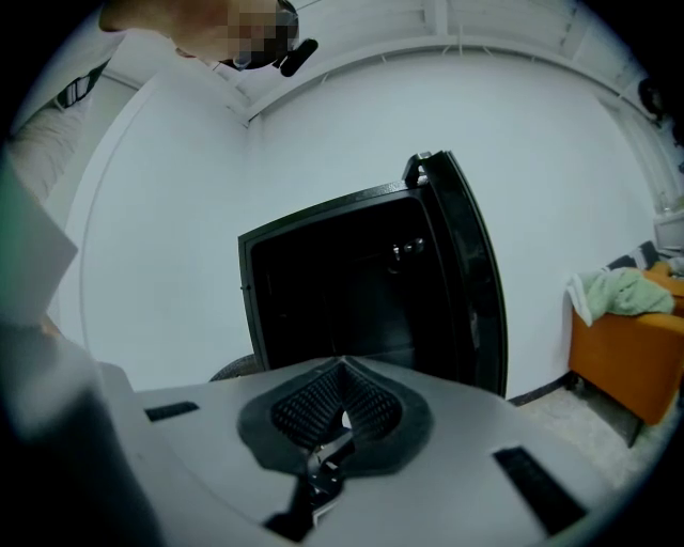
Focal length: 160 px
Query: the depth at the black fridge seen at (321, 293)?
a. 1.168 m b. 0.524 m c. 0.782 m
Result: b
Query: How much more depth does point (216, 286) have than point (403, 389)?
a. 0.359 m b. 2.280 m c. 0.665 m d. 1.231 m
Result: c
Query: farther from camera: point (222, 203) than point (400, 385)?
a. No b. Yes
Result: b
Query: Of point (230, 359) and point (307, 130), which is a longer way from the camera?
a. point (307, 130) b. point (230, 359)
Result: a
